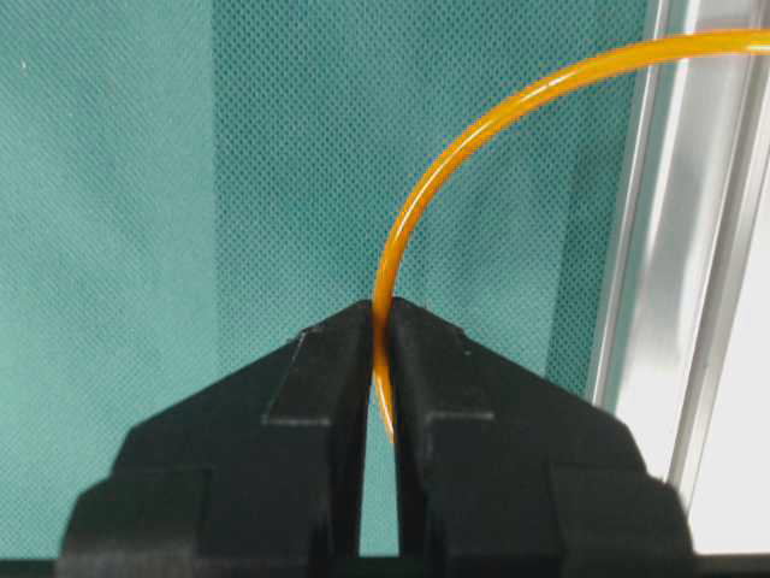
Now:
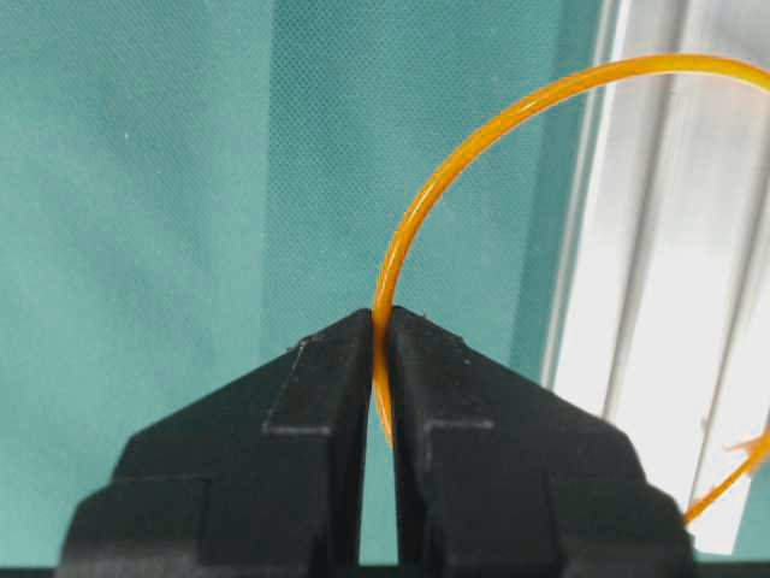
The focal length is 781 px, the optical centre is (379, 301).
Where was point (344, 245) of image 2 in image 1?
[323, 212]
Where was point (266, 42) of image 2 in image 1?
out of view
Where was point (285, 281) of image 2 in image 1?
[246, 260]
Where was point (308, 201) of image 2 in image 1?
[273, 154]
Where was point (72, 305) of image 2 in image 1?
out of view
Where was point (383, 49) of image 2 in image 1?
out of view
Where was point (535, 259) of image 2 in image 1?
[579, 228]
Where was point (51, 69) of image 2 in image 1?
out of view
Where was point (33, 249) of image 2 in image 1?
out of view
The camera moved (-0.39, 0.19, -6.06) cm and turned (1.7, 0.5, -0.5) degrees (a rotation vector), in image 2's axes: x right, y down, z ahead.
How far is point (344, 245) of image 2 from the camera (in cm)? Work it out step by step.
In image 1: (323, 212)
Lens distortion: small
With the camera's turn undone = (323, 212) rotated by (-1.7, -0.5, 0.5) degrees = (317, 235)
Disparity in x = 317 - 344 = -27 px
Pixels from centre = 317 - 379 = -62 px
Depth = (focal length × move right - pixels from centre × move ahead) / disparity = (781 × (-0.39) - (-62) × (-6.06)) / (-27) = (-304.59 - 375.72) / (-27) = -680.31 / (-27) = 25.2 cm
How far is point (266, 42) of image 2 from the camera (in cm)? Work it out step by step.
In image 1: out of view, so can't triangulate
Depth by eye ≈ 22.6 cm
